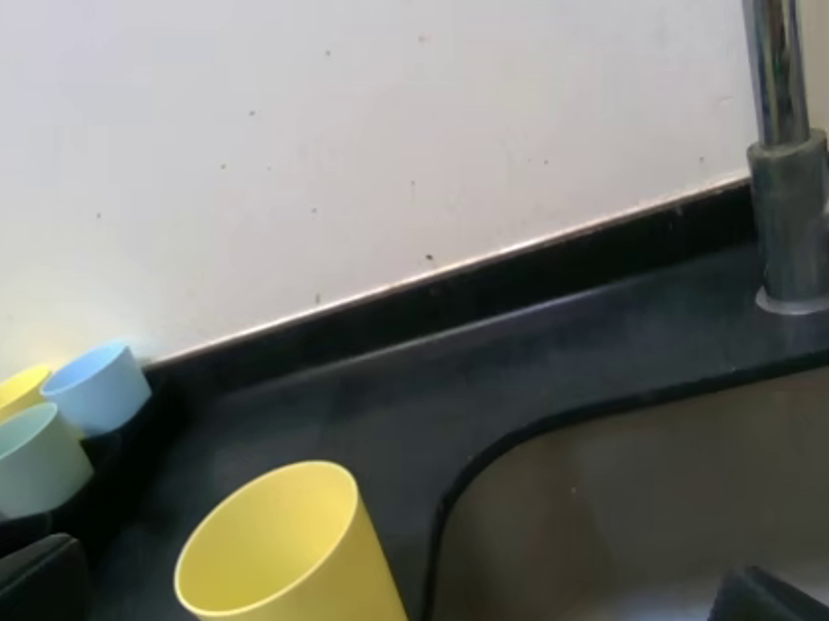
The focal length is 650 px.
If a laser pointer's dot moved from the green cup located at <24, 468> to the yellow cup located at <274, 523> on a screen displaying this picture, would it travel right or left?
right
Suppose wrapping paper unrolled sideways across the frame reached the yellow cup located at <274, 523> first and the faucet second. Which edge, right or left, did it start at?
left
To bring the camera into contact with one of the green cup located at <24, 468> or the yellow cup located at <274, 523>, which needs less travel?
the yellow cup
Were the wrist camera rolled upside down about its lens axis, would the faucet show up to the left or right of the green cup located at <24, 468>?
left
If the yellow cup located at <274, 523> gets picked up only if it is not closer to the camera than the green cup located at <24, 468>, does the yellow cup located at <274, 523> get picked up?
no
